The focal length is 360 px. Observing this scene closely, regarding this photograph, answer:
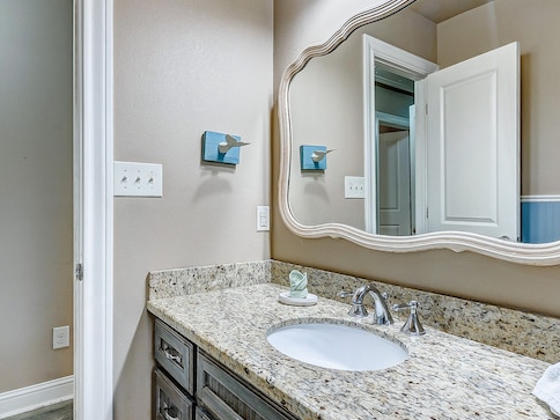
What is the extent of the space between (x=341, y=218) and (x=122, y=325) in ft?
2.81

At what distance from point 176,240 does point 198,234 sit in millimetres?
87

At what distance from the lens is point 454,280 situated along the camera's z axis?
3.09 feet

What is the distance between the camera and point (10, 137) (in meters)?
2.04

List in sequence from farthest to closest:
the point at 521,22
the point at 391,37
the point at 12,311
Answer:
the point at 12,311 → the point at 391,37 → the point at 521,22

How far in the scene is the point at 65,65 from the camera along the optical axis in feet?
7.22

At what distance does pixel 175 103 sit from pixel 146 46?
0.21 m

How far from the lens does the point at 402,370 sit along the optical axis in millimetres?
718

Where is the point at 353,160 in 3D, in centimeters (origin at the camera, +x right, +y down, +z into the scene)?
(27, -18, 129)

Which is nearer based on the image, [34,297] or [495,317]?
[495,317]

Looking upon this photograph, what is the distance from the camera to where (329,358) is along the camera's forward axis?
1.04 metres

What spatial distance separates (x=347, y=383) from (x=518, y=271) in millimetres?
495

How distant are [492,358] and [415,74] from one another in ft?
2.63

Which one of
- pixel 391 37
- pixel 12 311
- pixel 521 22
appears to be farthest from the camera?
pixel 12 311

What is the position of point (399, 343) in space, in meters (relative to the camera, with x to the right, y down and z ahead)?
(0.30, 0.34, 0.88)

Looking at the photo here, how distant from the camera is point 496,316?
2.72 ft

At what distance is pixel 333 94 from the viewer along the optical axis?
1371mm

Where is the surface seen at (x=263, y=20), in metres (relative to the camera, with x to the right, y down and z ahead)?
(-0.07, -0.85, 1.61)

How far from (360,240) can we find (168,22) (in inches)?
42.2

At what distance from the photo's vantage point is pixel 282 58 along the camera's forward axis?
157 cm

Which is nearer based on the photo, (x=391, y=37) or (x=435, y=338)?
(x=435, y=338)

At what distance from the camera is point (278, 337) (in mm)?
1026

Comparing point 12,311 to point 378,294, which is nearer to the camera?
point 378,294
